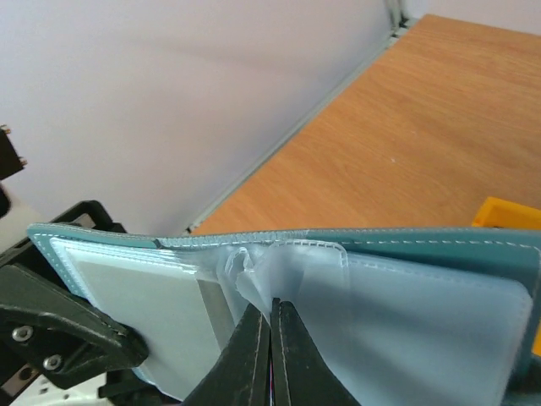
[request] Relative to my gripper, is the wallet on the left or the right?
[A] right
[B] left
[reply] A
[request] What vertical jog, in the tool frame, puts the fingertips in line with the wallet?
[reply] 0.7 cm up.
